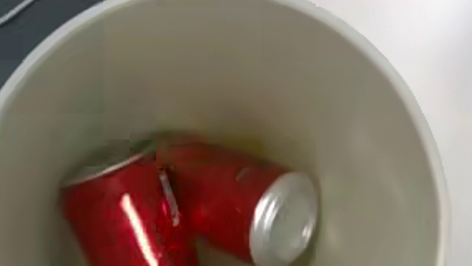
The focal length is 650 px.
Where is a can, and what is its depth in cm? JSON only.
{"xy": [263, 215], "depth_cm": 40.2}
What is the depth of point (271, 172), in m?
0.42
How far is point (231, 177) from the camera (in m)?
0.42
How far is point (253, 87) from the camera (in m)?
0.40
